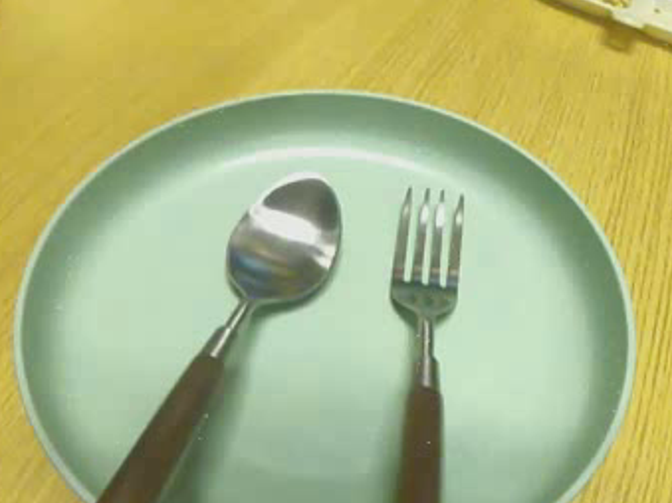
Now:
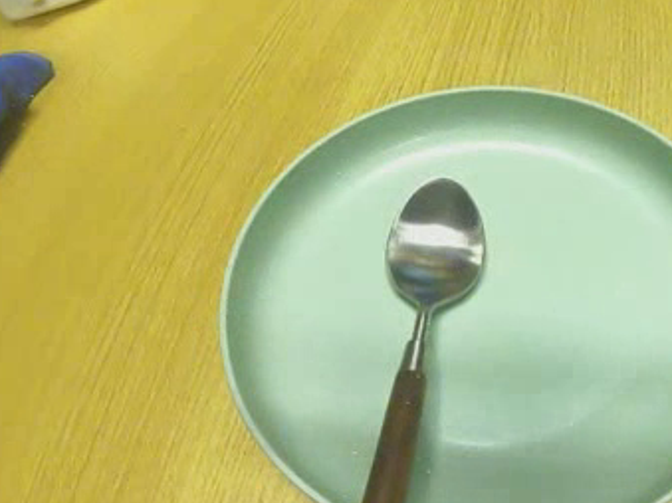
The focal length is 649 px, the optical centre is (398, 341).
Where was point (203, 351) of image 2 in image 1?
[16, 313]
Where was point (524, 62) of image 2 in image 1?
[442, 89]
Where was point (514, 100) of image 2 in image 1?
[414, 115]
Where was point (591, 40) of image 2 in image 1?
[520, 81]
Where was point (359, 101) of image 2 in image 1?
[262, 96]
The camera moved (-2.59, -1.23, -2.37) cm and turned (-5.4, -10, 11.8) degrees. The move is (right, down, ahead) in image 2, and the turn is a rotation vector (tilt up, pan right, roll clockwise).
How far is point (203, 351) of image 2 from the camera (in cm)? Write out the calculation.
Match in image 1: (16, 313)
Lens distortion: too large to triangulate
Depth ≈ 26.2 cm
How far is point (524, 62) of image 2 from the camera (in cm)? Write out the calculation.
Match in image 1: (442, 89)
Lens distortion: too large to triangulate
Depth ≈ 30.9 cm
